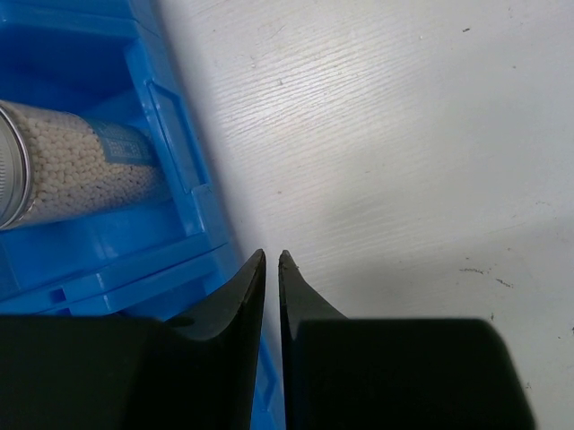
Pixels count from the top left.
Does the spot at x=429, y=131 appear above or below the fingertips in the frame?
Above

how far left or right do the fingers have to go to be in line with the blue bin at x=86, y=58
12.0 cm to the left

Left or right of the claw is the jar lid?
Left

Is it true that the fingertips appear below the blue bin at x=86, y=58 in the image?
Yes

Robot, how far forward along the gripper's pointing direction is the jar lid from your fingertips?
Approximately 2.2 cm

